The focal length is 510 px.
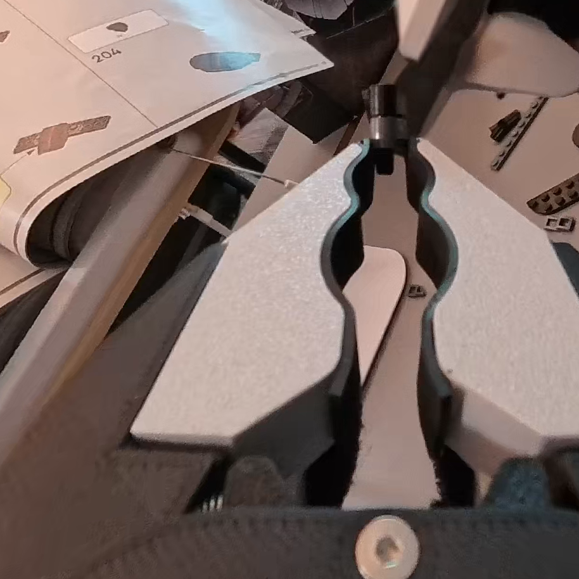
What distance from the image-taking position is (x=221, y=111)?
30.4 centimetres

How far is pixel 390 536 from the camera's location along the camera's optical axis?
56mm

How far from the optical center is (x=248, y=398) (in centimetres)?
7.4

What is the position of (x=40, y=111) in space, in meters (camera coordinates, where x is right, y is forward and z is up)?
(-0.122, 0.276, 0.093)

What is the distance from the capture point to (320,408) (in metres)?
0.073

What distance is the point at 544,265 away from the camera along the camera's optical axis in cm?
8.3

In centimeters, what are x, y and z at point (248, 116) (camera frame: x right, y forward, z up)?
(-26.2, 347.7, 120.4)

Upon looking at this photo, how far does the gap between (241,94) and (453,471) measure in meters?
0.230

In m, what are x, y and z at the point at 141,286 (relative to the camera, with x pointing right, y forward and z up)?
(-0.341, 1.365, 0.025)

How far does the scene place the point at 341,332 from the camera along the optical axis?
79 millimetres

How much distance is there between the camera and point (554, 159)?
11.03 inches

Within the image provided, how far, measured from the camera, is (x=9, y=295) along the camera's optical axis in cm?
27.3

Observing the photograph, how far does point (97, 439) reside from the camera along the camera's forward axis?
2.88 inches
